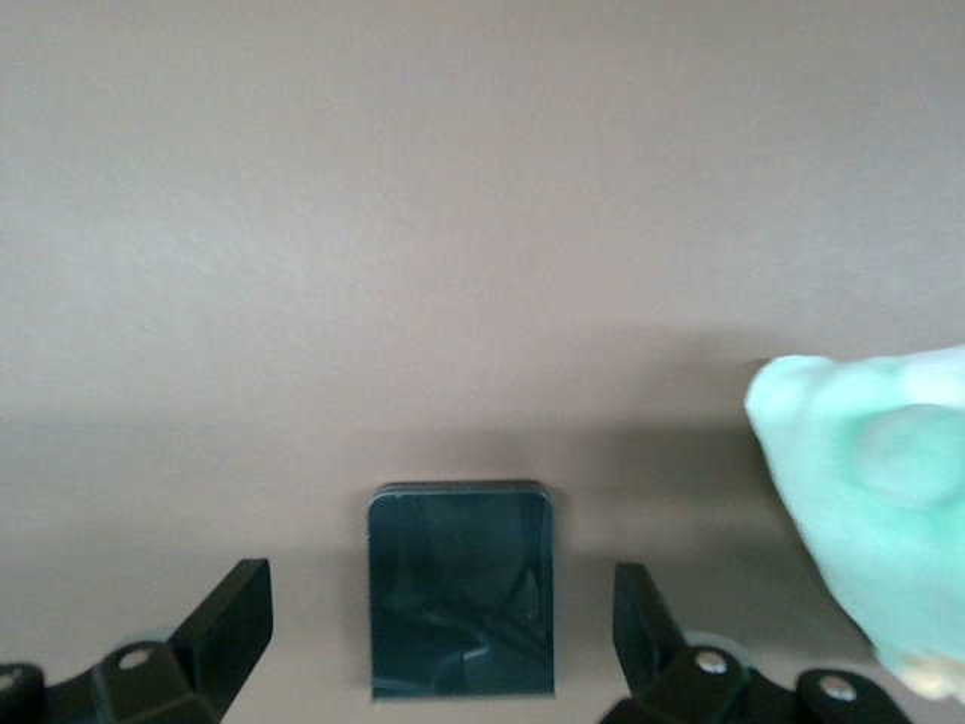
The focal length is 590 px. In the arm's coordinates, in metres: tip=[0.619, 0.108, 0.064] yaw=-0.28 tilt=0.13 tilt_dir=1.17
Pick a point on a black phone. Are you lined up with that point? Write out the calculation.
Black phone: at (460, 589)
Where the gripper would land: (454, 521)
Offset right in the image ~ 0.001 m
Offset up in the image ~ -0.027 m
Image right, in the arm's axes = (cos(yaw), sin(yaw)) = (cos(-0.28), sin(-0.28)) = (0.961, -0.276)
Image up, in the arm's axes = (-sin(yaw), cos(yaw)) = (0.276, 0.961)
Move = offset right * image right + offset up * image up = 0.001 * (0.961, -0.276) + (-0.027) * (0.276, 0.961) = (-0.006, -0.026) m
Goal = tip + move = (0.619, 0.108) + (-0.006, -0.026) = (0.613, 0.082) m
Length of the move = sqrt((-0.006)**2 + (-0.026)**2) = 0.027 m
Lined up (within 0.02 m)? 0.027 >= 0.02, so no
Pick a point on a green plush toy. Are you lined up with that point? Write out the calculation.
Green plush toy: at (876, 498)
Where the gripper would land: (454, 521)
Offset right in the image ~ 0.124 m
Offset up in the image ~ 0.019 m
Image right, in the arm's axes = (cos(yaw), sin(yaw)) = (cos(-0.28), sin(-0.28)) = (0.961, -0.276)
Image up, in the arm's axes = (-sin(yaw), cos(yaw)) = (0.276, 0.961)
Move = offset right * image right + offset up * image up = 0.124 * (0.961, -0.276) + 0.019 * (0.276, 0.961) = (0.124, -0.016) m
Goal = tip + move = (0.619, 0.108) + (0.124, -0.016) = (0.743, 0.092) m
Length of the move = sqrt(0.124**2 + (-0.016)**2) = 0.125 m
Lined up (within 0.02 m)? 0.125 >= 0.02, so no
